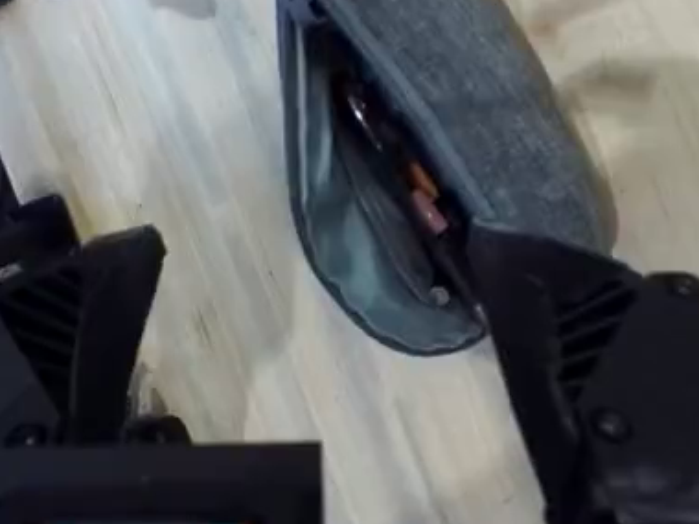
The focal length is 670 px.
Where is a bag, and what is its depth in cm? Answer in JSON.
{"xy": [411, 72], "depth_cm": 25.3}
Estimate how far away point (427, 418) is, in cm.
38.1
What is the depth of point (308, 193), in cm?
28.1
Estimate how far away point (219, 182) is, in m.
0.405
